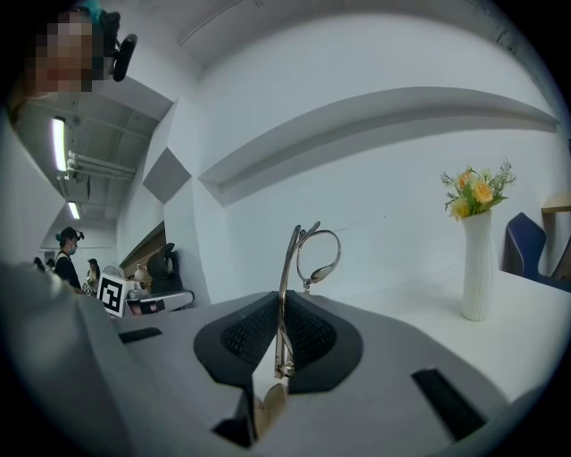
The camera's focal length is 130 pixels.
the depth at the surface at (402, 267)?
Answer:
Estimated at 42.6 centimetres.
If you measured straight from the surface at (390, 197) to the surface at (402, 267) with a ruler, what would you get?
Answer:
I get 28.5 centimetres.
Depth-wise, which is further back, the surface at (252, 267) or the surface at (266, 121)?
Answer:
The surface at (252, 267) sits farther back.
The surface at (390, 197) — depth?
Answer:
It's about 45.5 centimetres away.
